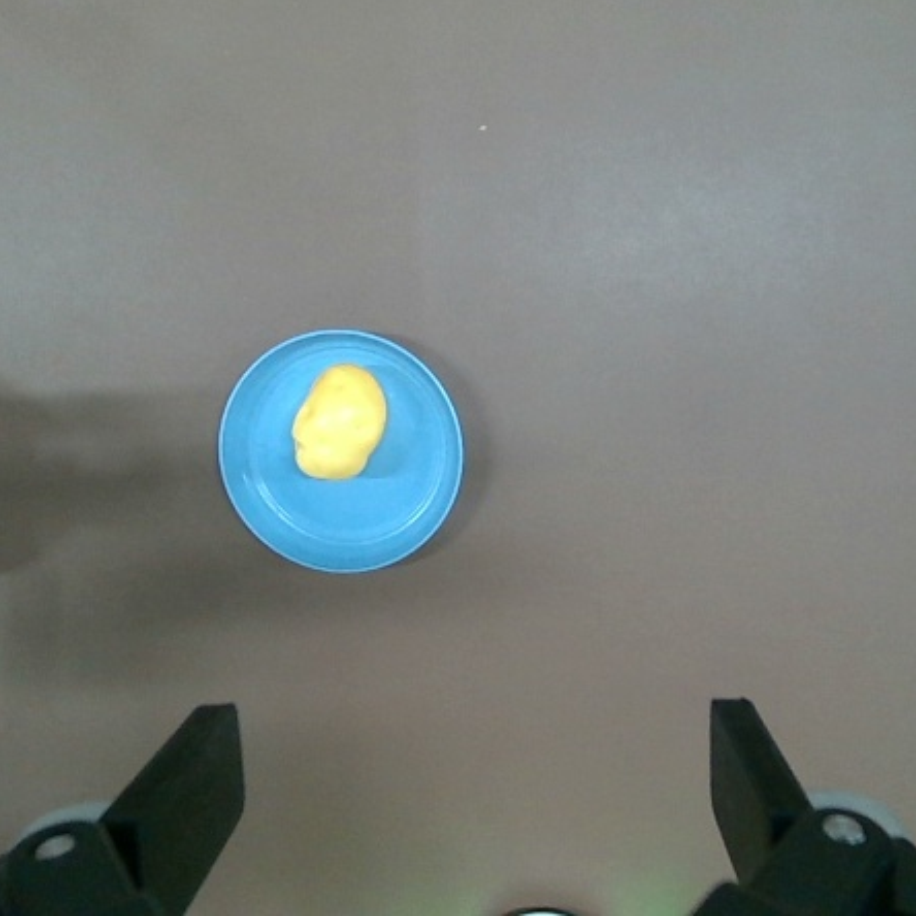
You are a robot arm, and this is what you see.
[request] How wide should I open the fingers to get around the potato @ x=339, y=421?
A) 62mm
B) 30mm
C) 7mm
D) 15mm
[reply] A)
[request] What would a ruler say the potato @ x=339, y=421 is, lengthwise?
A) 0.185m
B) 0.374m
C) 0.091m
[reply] C)
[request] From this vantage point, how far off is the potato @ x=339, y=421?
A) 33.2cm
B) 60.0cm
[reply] B)
